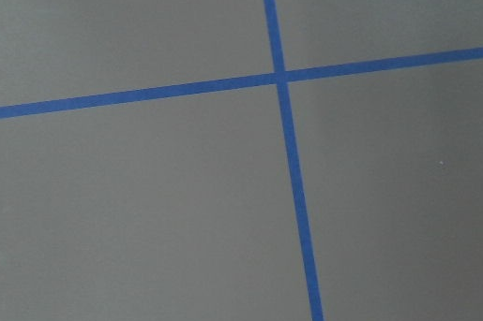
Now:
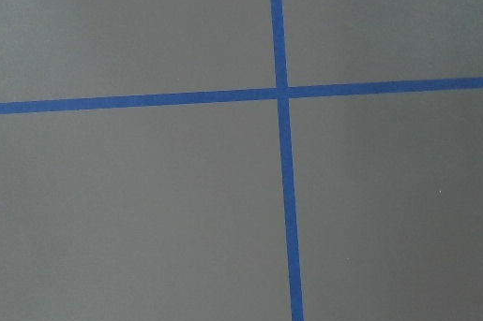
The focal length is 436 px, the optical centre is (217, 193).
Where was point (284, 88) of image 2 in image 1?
[282, 72]
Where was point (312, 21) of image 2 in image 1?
[305, 5]
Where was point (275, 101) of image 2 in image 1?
[274, 86]
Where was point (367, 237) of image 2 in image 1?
[373, 212]
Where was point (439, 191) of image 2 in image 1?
[438, 162]
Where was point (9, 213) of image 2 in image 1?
[19, 217]
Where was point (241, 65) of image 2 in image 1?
[238, 53]
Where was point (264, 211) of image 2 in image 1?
[272, 194]
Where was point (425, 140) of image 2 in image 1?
[422, 114]
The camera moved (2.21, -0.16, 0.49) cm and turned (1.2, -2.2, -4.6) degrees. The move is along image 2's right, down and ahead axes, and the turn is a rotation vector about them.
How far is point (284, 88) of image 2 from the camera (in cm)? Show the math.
Same point in image 1: (282, 72)
Lens distortion: small
Corrected for the turn = (282, 72) rotated by (-1.2, 2.2, 4.6) degrees = (308, 87)
Disparity in x = 308 - 284 = 24 px
Pixels from centre = 308 - 217 = 91 px
Depth = (focal length * move right - pixels from centre * move ahead) / disparity = (436 * 2.21 - 91 * 0.49) / 24 = (963.56 - 44.59) / 24 = 918.97 / 24 = 38.3 cm
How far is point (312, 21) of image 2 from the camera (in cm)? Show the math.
Same point in image 1: (305, 5)
Lens distortion: small
Corrected for the turn = (305, 5) rotated by (-1.2, 2.2, 4.6) degrees = (336, 22)
Disparity in x = 336 - 312 = 24 px
Pixels from centre = 336 - 217 = 119 px
Depth = (focal length * move right - pixels from centre * move ahead) / disparity = (436 * 2.21 - 119 * 0.49) / 24 = (963.56 - 58.31) / 24 = 905.25 / 24 = 37.7 cm
